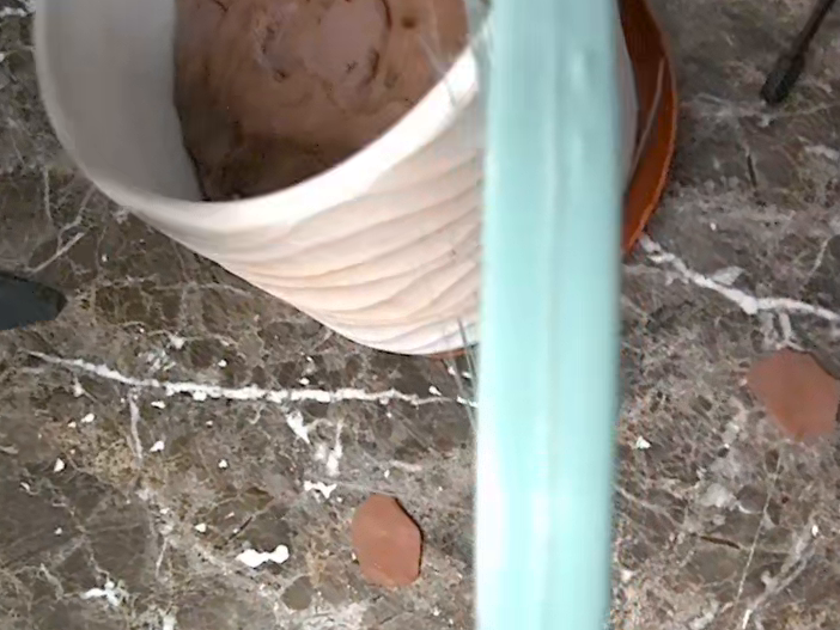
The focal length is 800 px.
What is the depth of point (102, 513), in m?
0.455
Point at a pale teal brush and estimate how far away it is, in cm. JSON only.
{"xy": [553, 289], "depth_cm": 6.4}
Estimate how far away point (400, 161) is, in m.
0.235
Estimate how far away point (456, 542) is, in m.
0.390
